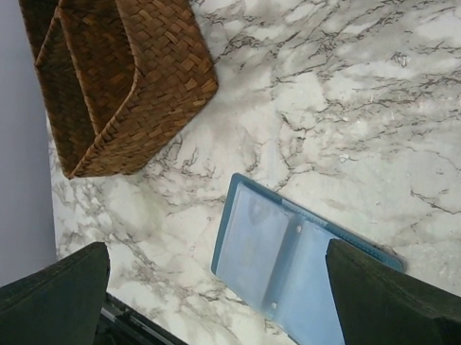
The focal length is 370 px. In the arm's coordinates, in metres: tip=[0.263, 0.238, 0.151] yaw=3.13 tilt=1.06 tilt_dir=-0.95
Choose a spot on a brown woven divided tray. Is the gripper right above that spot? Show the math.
Brown woven divided tray: pixel (135, 57)
Spot straight below the gripper: (373, 216)
Offset right in the image: about -0.142 m
Offset up in the image: about 0.116 m
Image right, in the arm's axes = (cos(yaw), sin(yaw)) = (cos(3.13), sin(3.13)) = (-1.000, 0.012)
Image up, in the arm's axes = (-sin(yaw), cos(yaw)) = (-0.012, -1.000)
Move = offset right * image right + offset up * image up = -0.142 * (-1.000, 0.012) + 0.116 * (-0.012, -1.000) = (0.141, -0.118) m
Target = tip + move = (0.263, 0.238) + (0.141, -0.118) = (0.404, 0.120) m
Distance to move = sqrt(0.141^2 + (-0.118)^2) = 0.184 m
Lined up (within 0.02 m)? 0.184 >= 0.02, so no
